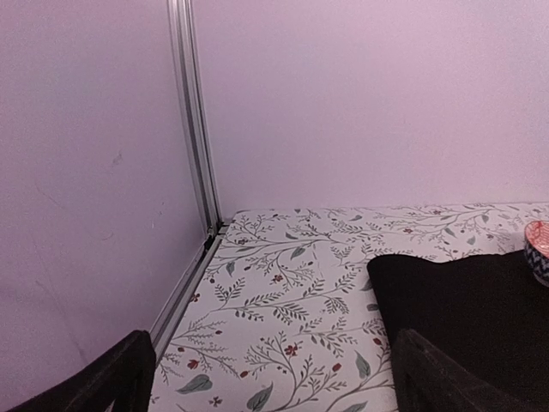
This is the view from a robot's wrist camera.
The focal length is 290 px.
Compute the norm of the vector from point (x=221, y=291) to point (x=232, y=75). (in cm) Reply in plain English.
Going straight from point (x=221, y=291) to point (x=232, y=75) covers 33.0 cm.

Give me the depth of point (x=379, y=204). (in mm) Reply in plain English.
Point (x=379, y=204) sits 502 mm from the camera.

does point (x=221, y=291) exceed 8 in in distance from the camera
yes

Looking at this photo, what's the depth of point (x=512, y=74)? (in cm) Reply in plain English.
The camera sees point (x=512, y=74) at a depth of 36.0 cm.

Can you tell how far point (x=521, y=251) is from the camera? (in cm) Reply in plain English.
Measured from the camera, point (x=521, y=251) is 31.8 cm away.

